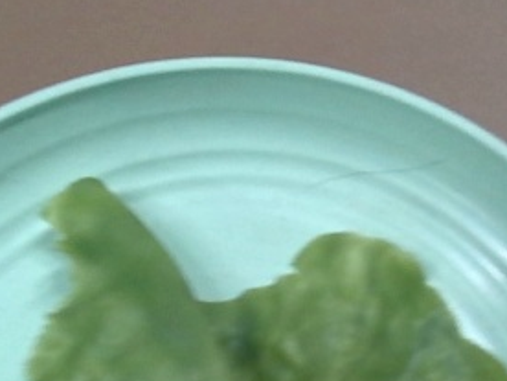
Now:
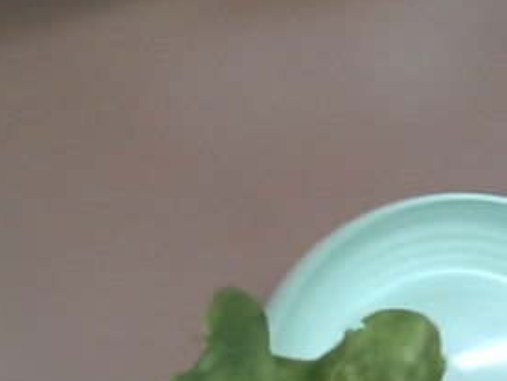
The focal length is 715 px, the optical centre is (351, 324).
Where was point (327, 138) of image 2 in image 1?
out of view
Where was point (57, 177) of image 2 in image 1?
out of view
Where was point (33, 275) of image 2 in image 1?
out of view
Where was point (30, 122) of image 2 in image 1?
out of view
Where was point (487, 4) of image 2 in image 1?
out of view
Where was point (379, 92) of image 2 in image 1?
out of view
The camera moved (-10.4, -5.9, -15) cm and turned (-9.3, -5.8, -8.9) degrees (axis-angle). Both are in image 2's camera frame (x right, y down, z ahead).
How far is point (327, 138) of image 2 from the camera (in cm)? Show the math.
Same point in image 1: out of view, so can't triangulate
Depth ~ 35.0 cm
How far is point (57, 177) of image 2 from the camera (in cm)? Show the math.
Same point in image 1: out of view, so can't triangulate
Depth ~ 34.1 cm
